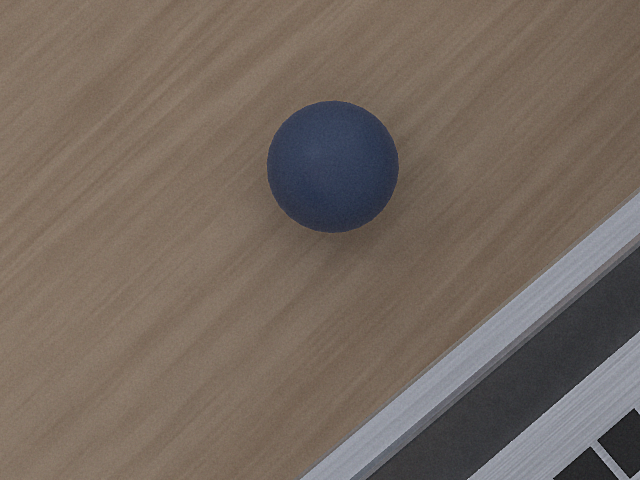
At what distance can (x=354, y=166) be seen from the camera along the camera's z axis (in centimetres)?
47.1

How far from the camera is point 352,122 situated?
476mm

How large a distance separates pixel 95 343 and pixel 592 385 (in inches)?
6.44

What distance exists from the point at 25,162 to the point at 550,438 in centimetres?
19.6

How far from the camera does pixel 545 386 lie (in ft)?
1.33

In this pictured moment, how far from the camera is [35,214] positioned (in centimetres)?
50.8

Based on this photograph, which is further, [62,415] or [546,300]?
[62,415]

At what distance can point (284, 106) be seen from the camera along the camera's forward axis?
1.693ft

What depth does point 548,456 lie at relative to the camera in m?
0.49

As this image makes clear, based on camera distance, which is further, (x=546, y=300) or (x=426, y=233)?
(x=426, y=233)

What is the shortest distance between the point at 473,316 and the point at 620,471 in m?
0.07

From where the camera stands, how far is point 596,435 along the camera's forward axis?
1.609 feet

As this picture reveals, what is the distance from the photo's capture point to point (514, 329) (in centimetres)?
29.0

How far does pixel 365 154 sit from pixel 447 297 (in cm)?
6.4

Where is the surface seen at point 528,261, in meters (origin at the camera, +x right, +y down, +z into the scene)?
(0.070, 0.007, 0.511)

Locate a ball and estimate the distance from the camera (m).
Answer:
[332, 166], 0.470 m

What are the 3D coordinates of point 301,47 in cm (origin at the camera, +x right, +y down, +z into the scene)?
(-0.6, -6.6, 51.9)

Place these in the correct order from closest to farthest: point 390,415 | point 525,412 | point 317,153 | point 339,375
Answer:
point 390,415, point 525,412, point 317,153, point 339,375
